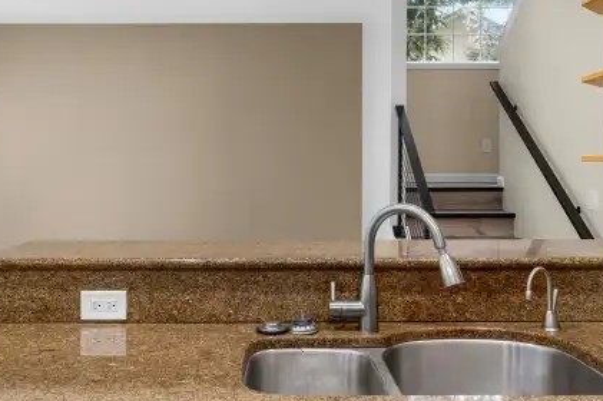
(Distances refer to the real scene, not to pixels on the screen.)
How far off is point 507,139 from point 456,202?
845 mm

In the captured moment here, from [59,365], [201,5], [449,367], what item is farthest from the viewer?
[201,5]

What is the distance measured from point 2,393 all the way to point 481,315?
1133 mm

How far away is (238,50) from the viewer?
6.63 metres

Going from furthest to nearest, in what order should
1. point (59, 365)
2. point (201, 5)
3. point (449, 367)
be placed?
point (201, 5) → point (449, 367) → point (59, 365)

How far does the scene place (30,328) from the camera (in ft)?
5.49

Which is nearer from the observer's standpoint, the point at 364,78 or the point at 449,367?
the point at 449,367

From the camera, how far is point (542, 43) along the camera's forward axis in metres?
5.44

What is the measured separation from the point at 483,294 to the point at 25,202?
5755 millimetres

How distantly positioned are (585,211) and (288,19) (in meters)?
3.17

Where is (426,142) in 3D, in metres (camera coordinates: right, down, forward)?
(1.18, -0.56, 6.70)

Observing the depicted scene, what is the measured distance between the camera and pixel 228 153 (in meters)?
6.68

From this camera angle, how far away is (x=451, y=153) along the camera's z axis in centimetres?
668

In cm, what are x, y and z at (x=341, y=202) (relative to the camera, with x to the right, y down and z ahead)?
(38, 2, 675)

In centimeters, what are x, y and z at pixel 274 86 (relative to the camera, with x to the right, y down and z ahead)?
(-26, -110, 667)

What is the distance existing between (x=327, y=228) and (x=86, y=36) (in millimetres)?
2981

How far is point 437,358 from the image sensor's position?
1707mm

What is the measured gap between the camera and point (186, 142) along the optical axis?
21.8 feet

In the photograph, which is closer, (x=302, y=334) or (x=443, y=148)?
(x=302, y=334)

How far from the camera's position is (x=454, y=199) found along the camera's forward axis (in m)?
5.90

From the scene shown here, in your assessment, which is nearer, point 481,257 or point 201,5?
point 481,257

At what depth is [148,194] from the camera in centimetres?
667

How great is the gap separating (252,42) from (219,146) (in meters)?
1.06
